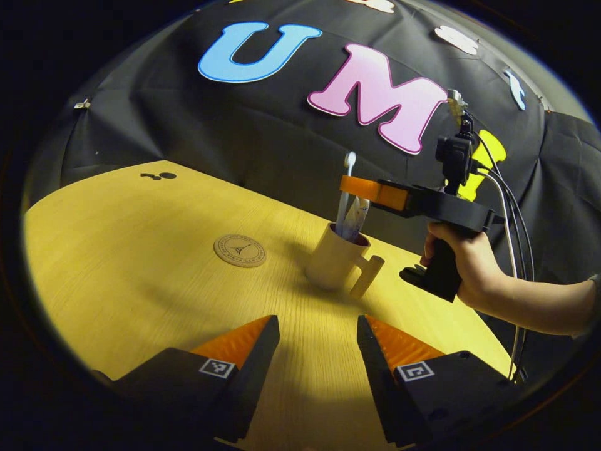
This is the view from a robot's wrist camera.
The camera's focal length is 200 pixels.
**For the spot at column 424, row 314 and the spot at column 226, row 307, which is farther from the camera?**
the spot at column 424, row 314

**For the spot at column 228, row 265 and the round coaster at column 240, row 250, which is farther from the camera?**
the round coaster at column 240, row 250

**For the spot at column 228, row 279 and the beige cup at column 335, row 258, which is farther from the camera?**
the beige cup at column 335, row 258

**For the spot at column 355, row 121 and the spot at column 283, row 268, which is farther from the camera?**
the spot at column 355, row 121

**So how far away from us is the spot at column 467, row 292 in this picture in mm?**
151 millimeters

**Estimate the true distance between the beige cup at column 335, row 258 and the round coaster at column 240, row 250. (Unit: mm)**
152 millimeters

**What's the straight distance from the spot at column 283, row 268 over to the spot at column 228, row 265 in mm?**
91 millimeters

